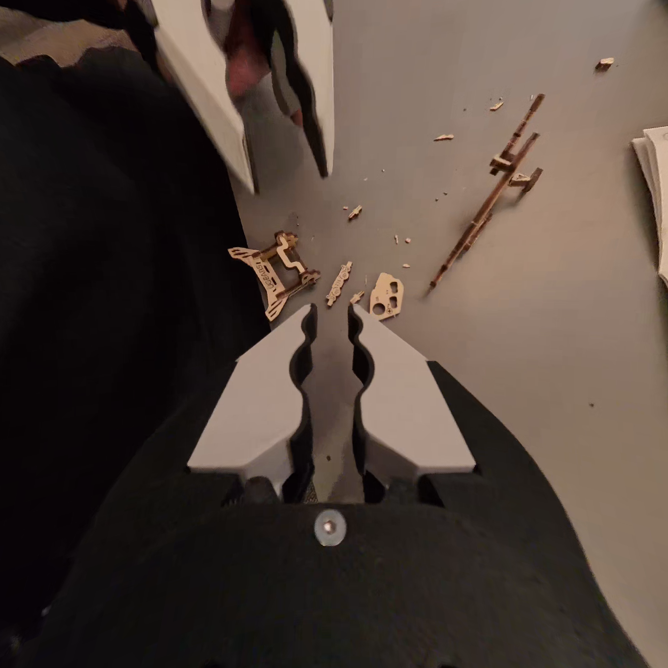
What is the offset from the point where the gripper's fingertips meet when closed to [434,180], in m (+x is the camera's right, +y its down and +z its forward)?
(0.068, -0.090, 0.039)

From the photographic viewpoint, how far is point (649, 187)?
169mm

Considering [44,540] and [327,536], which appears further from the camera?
[44,540]

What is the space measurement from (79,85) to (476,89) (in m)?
0.332

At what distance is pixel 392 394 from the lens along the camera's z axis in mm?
82

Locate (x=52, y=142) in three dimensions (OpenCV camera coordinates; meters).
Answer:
(-0.150, -0.102, 0.149)

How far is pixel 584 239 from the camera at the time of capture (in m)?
0.170

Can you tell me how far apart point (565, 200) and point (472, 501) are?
0.205m

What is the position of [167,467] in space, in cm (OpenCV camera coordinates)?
(-3.7, 3.0, 6.3)

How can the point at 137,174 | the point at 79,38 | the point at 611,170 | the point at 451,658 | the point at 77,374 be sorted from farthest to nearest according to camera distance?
the point at 79,38
the point at 137,174
the point at 611,170
the point at 77,374
the point at 451,658

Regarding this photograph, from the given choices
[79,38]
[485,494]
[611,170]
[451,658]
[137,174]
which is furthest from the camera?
[79,38]

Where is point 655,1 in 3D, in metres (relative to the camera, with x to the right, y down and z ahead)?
(0.214, -0.221, 0.187)

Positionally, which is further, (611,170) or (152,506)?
(611,170)

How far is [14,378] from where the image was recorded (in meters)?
0.117

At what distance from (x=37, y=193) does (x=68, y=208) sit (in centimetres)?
1.2

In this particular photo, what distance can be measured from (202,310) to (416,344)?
0.153 metres

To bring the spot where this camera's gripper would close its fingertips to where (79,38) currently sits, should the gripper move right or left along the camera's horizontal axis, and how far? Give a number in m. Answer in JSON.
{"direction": "left", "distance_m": 0.392}

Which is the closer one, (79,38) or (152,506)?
(152,506)

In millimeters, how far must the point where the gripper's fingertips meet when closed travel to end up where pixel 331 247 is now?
62

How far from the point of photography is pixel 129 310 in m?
0.166

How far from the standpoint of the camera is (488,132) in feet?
0.626

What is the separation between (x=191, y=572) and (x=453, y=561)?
0.042 meters

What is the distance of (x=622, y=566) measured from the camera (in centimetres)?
14.3

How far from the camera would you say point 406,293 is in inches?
7.17

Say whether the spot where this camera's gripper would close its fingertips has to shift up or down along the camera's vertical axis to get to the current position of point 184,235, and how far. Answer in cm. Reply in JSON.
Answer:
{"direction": "up", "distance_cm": 6.1}

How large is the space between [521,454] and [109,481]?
207mm

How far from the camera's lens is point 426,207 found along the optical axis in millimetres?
189
